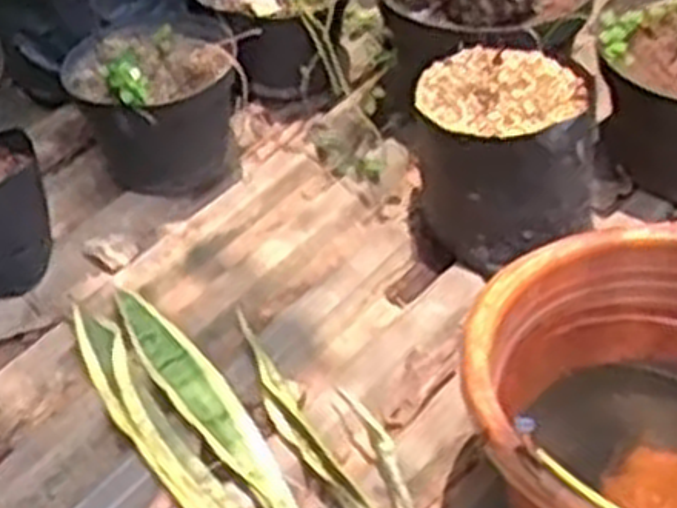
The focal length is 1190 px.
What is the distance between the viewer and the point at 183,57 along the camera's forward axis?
3.873ft

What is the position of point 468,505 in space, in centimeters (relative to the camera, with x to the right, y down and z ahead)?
(10.2, 19.8, 93.7)

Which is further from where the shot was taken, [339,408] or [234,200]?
[234,200]

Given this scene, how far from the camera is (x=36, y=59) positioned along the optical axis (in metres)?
1.255

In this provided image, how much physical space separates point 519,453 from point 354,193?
498mm

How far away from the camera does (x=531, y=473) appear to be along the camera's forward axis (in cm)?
71.7

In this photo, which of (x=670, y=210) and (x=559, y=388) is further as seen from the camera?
(x=670, y=210)

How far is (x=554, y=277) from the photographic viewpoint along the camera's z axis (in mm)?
855

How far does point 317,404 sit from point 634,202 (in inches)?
15.20

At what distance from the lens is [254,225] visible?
3.893 feet

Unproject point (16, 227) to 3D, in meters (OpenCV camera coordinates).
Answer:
(-0.301, -0.025, 1.098)

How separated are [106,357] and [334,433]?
20.9 centimetres

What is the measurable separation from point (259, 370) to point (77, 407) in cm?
15.5

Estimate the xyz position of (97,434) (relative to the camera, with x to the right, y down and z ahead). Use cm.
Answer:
(-19.8, 14.9, 96.5)

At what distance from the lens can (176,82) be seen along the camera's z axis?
115.3cm

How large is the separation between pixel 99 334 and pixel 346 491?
0.278 meters

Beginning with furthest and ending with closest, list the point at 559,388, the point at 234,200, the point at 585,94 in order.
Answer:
the point at 234,200, the point at 585,94, the point at 559,388

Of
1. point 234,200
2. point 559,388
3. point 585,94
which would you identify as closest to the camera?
point 559,388

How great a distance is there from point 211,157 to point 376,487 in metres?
0.424

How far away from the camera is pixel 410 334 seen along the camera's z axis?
1.044 metres

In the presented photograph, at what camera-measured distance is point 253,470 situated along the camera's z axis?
0.923m

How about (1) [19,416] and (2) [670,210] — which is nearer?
(1) [19,416]

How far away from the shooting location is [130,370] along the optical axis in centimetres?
100.4
